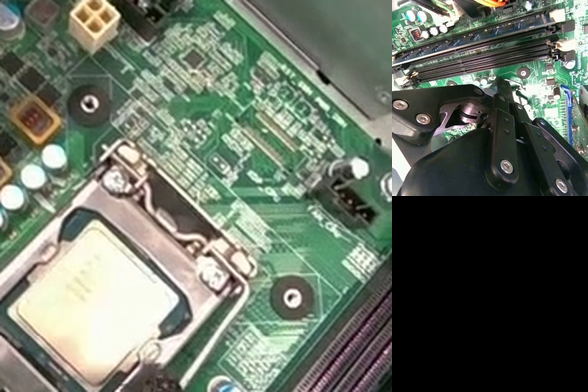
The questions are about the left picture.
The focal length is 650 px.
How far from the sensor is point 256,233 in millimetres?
182

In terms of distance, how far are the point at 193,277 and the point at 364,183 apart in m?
0.057

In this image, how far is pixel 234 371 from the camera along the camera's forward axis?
0.578ft

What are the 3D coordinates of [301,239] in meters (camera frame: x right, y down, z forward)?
(0.029, 0.012, 0.185)

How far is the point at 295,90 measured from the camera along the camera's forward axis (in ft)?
0.625

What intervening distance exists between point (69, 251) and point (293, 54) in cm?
8.9

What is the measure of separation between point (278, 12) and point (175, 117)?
46 mm

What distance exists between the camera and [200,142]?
182 mm

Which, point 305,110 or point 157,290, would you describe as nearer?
point 157,290

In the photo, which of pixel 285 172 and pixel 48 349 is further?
pixel 285 172

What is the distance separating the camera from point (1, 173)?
16.1 cm

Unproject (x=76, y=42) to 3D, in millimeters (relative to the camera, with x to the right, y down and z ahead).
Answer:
(-33, -43, 177)

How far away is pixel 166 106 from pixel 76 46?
0.099 ft

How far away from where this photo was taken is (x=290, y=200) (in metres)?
0.186

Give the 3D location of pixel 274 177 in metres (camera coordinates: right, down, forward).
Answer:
(0.021, -0.005, 0.185)

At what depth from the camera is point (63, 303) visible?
6.38 inches

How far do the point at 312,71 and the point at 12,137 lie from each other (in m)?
0.091

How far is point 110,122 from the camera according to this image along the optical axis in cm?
17.7

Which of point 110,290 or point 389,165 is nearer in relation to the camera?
point 110,290

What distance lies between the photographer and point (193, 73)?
0.184 m
